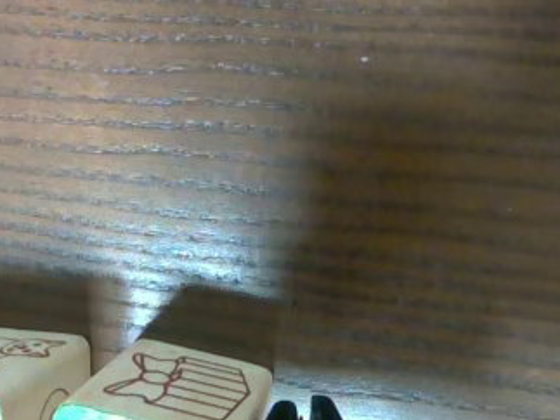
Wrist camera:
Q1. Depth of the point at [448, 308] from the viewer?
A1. ~104mm

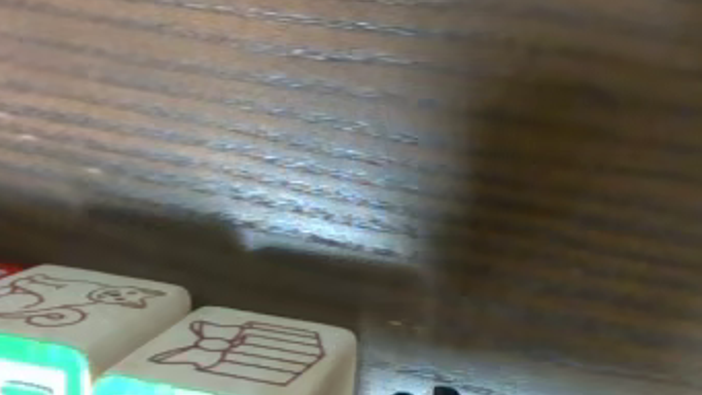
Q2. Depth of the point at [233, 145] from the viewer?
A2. ~115mm

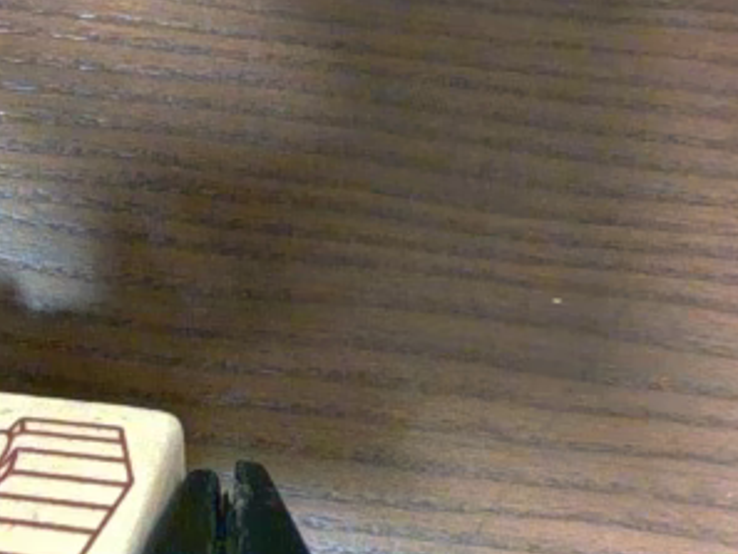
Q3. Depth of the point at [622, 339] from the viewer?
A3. ~121mm

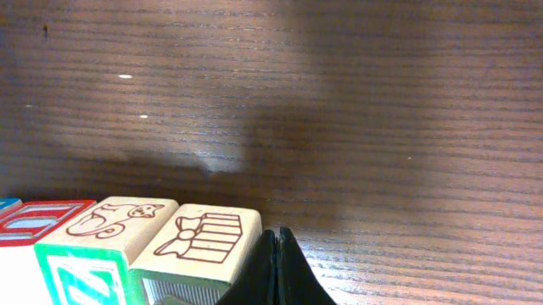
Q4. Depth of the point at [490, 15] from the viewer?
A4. ~100mm

